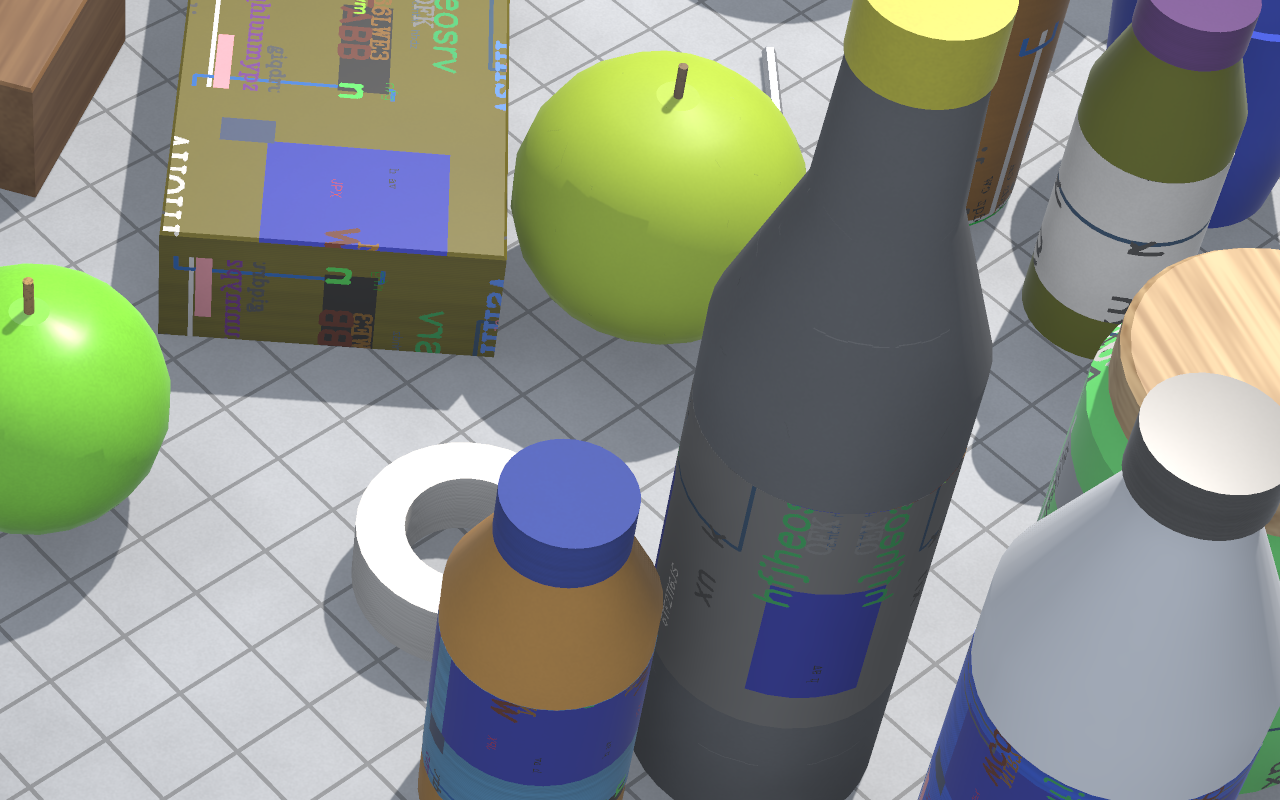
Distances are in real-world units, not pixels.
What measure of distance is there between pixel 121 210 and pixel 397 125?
8.2 cm

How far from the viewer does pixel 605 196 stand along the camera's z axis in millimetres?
756

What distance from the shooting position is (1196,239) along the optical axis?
798 mm

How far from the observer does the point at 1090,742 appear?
57.5 cm

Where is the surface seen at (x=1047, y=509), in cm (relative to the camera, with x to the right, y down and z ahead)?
(9.7, 2.6, 71.4)

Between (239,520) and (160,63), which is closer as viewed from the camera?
(239,520)

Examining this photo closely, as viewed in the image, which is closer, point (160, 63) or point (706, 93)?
point (706, 93)

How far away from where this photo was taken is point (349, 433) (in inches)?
30.35

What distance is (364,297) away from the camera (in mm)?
776

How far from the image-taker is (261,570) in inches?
29.03

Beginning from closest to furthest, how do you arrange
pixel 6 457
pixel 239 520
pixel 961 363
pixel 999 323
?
pixel 961 363
pixel 6 457
pixel 239 520
pixel 999 323

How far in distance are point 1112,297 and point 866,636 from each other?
0.18m

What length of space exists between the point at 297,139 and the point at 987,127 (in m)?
0.19

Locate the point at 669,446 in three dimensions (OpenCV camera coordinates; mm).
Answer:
(8, 12, 782)

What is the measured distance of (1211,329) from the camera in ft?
2.22

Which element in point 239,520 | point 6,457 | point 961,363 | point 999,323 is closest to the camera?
point 961,363

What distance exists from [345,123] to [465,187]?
3.8 cm

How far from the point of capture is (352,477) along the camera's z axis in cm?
76.1

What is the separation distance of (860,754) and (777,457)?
0.12 metres

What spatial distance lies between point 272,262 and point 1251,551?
29.8 cm

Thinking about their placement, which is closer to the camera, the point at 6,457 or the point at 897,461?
the point at 897,461

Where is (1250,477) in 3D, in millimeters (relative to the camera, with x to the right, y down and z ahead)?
(111, 14, 544)

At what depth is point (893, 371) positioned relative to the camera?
23.49 inches
